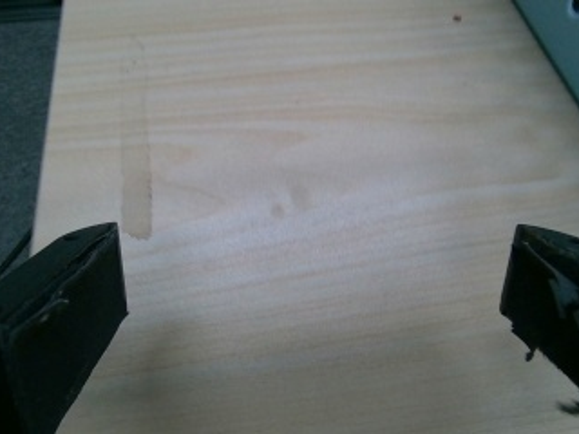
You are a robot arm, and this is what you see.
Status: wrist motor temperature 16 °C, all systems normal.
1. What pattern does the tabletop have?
Pale wood grain
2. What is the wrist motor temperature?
16 °C
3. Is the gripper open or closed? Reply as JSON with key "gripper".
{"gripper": "open"}
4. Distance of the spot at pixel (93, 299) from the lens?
2.9 in
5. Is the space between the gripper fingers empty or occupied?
The space between the gripper fingers is empty.
